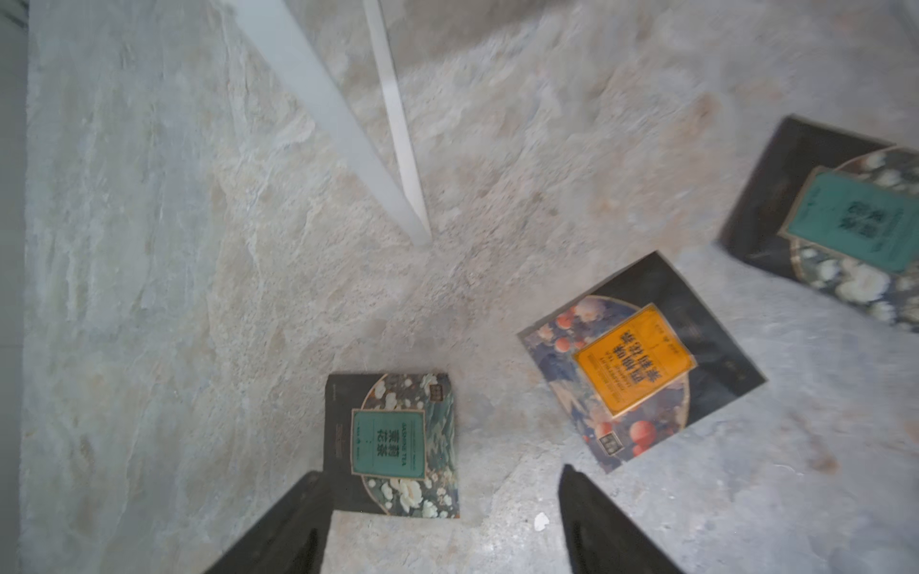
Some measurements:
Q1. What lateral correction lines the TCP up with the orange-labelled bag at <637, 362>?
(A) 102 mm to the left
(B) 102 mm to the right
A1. (B)

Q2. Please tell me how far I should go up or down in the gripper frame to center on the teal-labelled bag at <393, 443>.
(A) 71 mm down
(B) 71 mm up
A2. (A)

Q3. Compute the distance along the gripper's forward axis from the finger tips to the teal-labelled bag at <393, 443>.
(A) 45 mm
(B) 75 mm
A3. (B)

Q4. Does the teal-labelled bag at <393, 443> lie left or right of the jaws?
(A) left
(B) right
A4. (A)

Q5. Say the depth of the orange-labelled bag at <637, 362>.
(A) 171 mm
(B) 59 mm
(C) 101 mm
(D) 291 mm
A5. (A)

